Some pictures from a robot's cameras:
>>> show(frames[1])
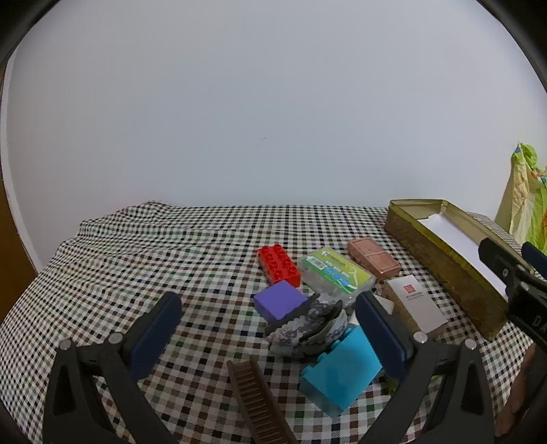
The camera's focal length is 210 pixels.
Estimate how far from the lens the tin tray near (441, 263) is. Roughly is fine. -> About 20 centimetres
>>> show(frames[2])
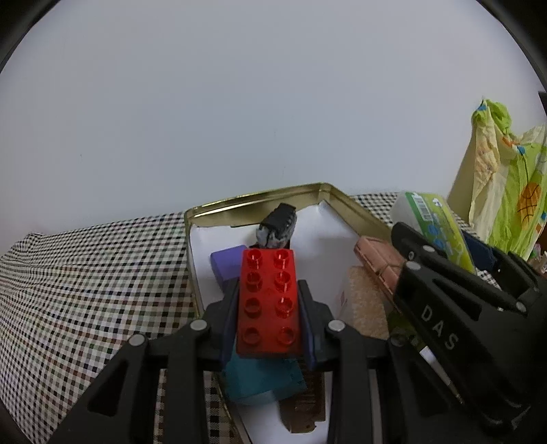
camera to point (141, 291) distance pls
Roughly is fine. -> About 19 centimetres
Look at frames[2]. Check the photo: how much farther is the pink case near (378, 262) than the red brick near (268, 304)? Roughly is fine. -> About 5 centimetres
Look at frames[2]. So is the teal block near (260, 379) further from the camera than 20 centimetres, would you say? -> No
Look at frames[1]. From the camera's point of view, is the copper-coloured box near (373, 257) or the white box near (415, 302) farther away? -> The copper-coloured box
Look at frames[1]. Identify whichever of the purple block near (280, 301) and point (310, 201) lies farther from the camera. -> Point (310, 201)
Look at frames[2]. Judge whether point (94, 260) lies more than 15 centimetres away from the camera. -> Yes
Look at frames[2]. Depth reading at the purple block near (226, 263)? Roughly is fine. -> About 19 centimetres
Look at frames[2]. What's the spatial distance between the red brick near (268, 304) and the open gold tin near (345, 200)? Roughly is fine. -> About 20 centimetres
